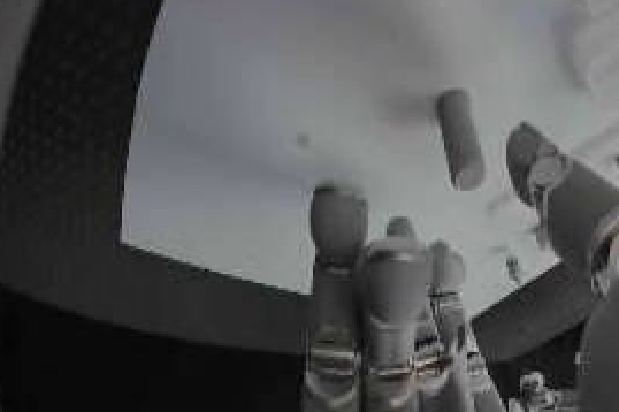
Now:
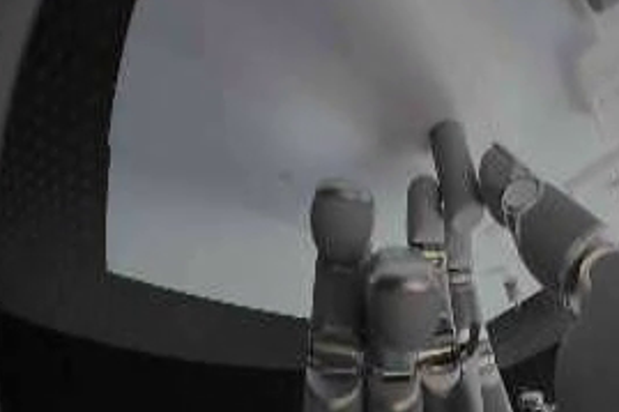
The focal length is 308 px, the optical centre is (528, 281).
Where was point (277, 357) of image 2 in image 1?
[281, 340]
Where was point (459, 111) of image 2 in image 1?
[464, 84]
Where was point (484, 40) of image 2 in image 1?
[487, 17]
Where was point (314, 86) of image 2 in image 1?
[333, 54]
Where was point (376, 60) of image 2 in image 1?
[390, 33]
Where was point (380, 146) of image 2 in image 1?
[392, 114]
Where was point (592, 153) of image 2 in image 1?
[588, 129]
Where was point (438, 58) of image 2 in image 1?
[446, 33]
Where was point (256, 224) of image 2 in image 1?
[271, 192]
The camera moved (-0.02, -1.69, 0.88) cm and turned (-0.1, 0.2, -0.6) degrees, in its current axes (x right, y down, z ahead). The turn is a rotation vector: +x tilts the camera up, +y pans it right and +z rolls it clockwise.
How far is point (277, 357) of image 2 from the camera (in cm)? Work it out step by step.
Match in image 1: (281, 340)
Lens distortion: too large to triangulate
Estimated depth ~ 26.3 cm
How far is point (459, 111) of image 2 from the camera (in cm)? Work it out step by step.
Match in image 1: (464, 84)
Lens distortion: too large to triangulate
Estimated depth ~ 12.7 cm
